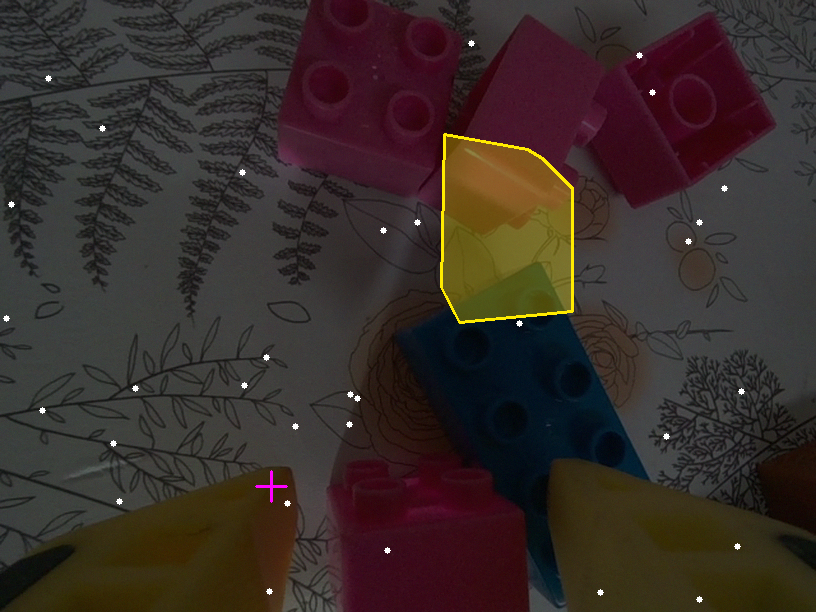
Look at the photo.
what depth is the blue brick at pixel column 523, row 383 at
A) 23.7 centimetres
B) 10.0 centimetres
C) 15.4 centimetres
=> B
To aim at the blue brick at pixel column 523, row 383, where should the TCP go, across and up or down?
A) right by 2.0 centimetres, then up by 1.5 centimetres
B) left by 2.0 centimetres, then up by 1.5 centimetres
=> A
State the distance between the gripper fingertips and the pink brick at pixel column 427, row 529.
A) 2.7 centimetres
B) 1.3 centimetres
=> B
